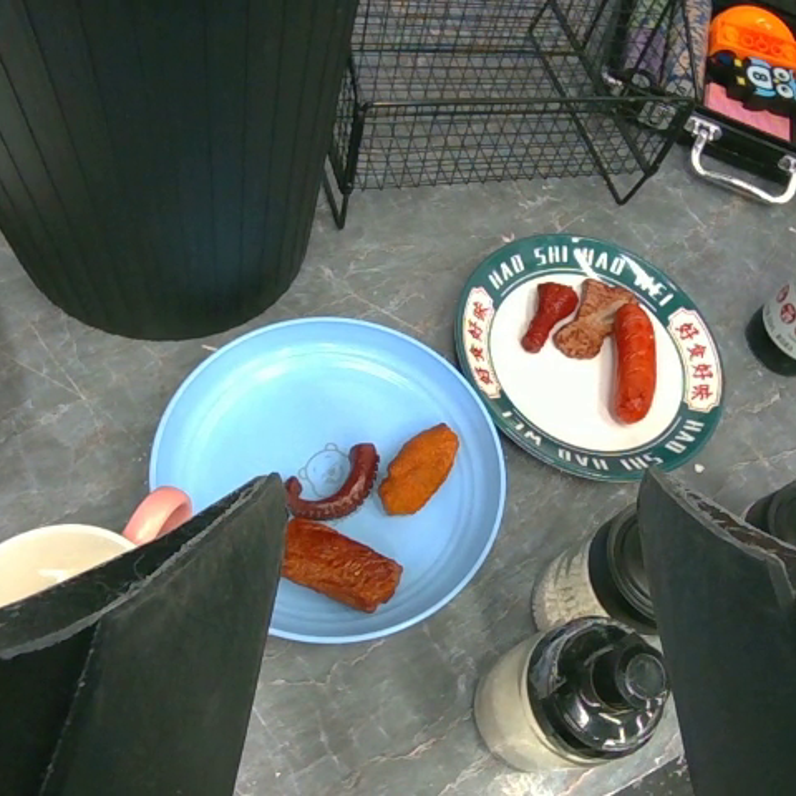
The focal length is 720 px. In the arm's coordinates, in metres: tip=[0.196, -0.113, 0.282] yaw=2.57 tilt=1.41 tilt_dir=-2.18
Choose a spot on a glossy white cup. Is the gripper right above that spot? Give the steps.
Glossy white cup: pixel (24, 574)
Spot straight below the gripper: (347, 687)
Offset right in the picture ≈ -0.139 m
Offset up in the picture ≈ 0.025 m
Picture right, in the arm's axes = (cos(yaw), sin(yaw)) = (cos(2.57), sin(2.57)) = (-0.841, 0.541)
Picture up, in the arm's axes = (-sin(yaw), cos(yaw)) = (-0.541, -0.841)
Move = offset right × picture right + offset up × picture up = -0.139 × (-0.841, 0.541) + 0.025 × (-0.541, -0.841) = (0.103, -0.096) m
Goal = tip + move = (0.196, -0.113) + (0.103, -0.096) = (0.299, -0.209) m
Distance to move = √(0.103² + (-0.096)²) = 0.141 m
Lined up (within 0.02 m)? 0.141 ≥ 0.02, so no
